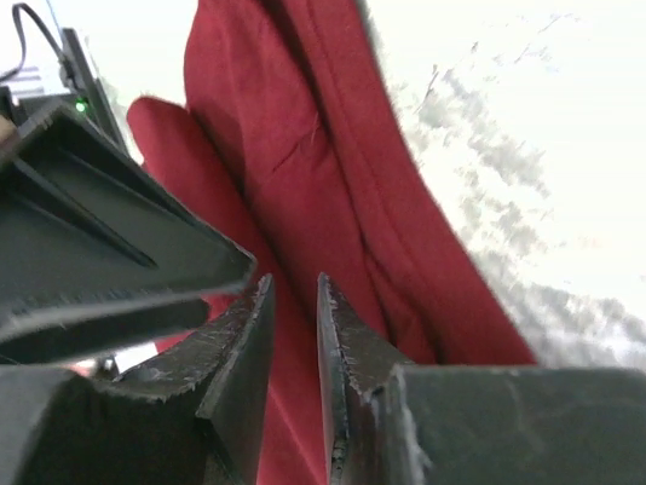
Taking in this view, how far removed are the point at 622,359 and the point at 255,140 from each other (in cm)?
14.8

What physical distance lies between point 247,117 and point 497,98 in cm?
11.1

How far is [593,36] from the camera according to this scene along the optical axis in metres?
0.099

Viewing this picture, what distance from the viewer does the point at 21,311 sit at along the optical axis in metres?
0.120

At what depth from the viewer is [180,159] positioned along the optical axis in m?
0.223

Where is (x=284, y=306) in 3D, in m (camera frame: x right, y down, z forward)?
(-0.016, 0.027, 0.202)

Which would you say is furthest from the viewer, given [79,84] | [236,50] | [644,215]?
[79,84]

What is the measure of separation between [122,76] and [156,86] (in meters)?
0.084

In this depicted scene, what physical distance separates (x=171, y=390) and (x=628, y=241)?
0.324 ft

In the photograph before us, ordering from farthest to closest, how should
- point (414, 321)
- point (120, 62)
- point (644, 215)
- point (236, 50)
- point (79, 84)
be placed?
point (79, 84), point (120, 62), point (236, 50), point (414, 321), point (644, 215)

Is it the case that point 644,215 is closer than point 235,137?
Yes

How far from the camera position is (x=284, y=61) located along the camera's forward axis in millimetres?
165

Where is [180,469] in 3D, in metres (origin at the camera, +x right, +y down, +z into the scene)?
(-0.019, 0.030, 0.062)

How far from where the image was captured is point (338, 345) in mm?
92

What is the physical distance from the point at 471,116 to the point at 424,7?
3.4cm

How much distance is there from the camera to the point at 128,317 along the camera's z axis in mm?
191

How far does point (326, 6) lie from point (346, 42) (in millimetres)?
14

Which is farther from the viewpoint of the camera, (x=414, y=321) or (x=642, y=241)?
(x=414, y=321)

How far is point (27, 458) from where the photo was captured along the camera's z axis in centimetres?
3.4

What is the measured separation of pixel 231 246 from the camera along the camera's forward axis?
0.534 ft

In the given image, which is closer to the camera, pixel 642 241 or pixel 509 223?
pixel 642 241

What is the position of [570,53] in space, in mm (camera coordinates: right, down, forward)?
(54, -41, 103)

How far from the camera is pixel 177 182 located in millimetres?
221
